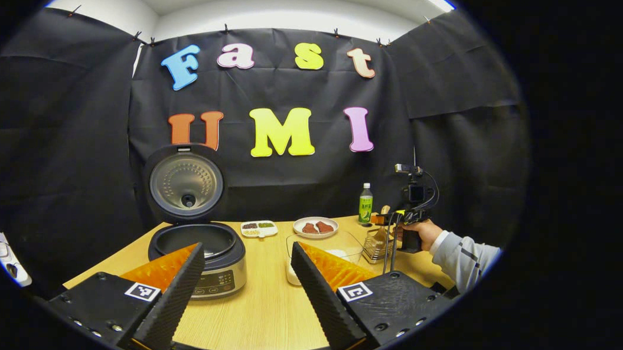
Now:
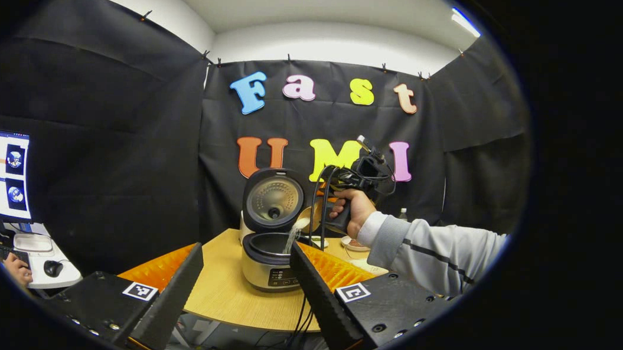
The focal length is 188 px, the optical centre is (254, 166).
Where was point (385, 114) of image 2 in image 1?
[337, 79]
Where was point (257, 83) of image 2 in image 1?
[189, 56]
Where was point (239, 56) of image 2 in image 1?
[175, 33]
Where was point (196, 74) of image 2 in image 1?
[126, 57]
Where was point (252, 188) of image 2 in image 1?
[154, 171]
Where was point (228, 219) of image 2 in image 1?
hidden
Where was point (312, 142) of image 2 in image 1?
[252, 112]
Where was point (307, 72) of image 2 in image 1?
[245, 40]
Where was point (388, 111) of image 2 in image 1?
[341, 75]
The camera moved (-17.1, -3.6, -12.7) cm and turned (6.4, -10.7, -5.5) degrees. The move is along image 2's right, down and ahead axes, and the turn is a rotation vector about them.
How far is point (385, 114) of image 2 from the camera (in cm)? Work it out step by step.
In image 1: (337, 79)
Lens distortion: too large to triangulate
Depth by eye ≈ 99.3 cm
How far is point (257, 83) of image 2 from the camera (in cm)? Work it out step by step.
In image 1: (189, 56)
Lens distortion: too large to triangulate
Depth by eye ≈ 122.7 cm
